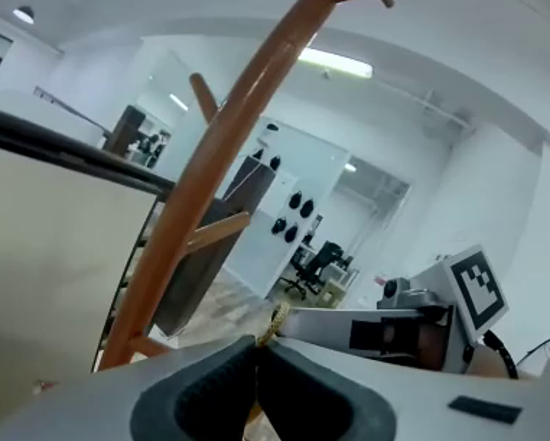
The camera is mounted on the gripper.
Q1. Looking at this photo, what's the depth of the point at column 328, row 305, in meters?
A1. 3.859 meters

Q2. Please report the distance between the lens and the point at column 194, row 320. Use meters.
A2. 1.641 meters

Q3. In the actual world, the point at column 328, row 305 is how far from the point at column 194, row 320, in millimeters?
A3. 2878 millimeters

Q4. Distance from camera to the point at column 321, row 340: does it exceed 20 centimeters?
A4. no

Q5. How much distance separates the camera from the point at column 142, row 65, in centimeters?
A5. 214.8 centimeters

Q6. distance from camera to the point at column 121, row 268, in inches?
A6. 19.6 inches

